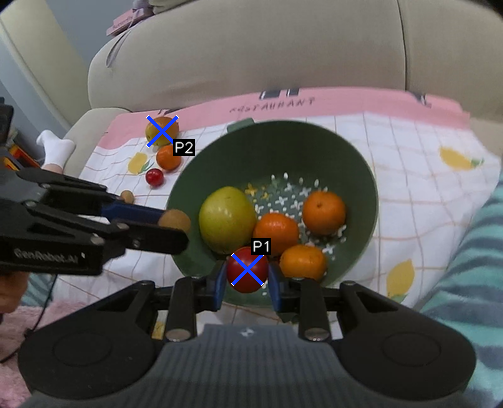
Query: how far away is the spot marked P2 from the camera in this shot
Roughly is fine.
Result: 42 cm
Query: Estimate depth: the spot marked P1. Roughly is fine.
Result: 14 cm
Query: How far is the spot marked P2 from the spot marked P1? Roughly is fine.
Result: 38 cm
